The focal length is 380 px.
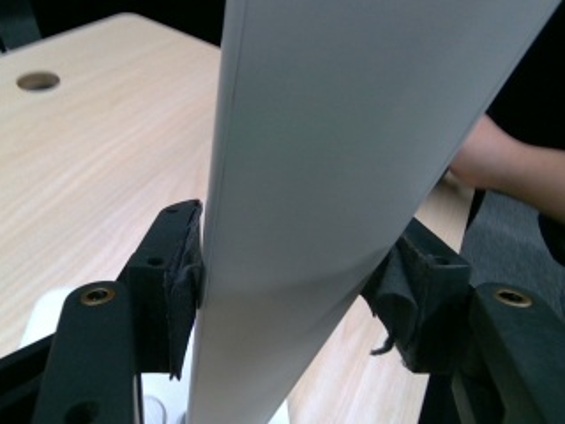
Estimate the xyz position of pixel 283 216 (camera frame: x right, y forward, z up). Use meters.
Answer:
(0.000, 0.075, -0.001)

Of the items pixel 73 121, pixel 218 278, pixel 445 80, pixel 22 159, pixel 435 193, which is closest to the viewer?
pixel 445 80

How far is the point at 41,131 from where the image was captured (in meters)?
0.386

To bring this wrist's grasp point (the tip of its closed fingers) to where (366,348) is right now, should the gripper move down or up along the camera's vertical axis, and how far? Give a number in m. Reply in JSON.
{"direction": "down", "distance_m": 0.097}

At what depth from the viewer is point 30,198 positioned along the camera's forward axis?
324 mm

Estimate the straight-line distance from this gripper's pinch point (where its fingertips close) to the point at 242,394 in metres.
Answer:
0.071

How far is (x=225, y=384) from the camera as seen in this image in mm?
134

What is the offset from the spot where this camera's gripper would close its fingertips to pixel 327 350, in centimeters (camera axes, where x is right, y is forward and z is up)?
(3.3, 17.5, -9.6)

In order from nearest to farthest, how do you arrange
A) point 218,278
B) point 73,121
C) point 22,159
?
1. point 218,278
2. point 22,159
3. point 73,121

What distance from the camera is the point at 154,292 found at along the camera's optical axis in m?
0.072

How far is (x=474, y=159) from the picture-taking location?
38.5 cm

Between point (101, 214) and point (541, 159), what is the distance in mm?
406

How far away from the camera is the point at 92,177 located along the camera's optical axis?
35.8cm

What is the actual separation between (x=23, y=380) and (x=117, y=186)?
322 mm

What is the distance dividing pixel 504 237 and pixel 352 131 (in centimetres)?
159.9

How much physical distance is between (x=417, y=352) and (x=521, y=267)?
1.506 m

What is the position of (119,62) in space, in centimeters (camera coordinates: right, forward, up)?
(-22.6, 51.1, 20.7)

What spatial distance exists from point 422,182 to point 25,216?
344 millimetres

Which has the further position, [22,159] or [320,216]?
[22,159]

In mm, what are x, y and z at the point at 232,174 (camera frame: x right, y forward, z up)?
(-9, 68, 7)

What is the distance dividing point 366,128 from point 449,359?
52 mm

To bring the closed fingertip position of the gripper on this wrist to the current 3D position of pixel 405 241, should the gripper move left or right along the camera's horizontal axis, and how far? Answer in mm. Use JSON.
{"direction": "right", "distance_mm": 28}

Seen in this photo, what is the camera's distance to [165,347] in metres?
0.075

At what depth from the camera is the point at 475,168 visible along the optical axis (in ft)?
1.273

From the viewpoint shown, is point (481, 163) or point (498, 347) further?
point (481, 163)

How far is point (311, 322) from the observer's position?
0.099 m
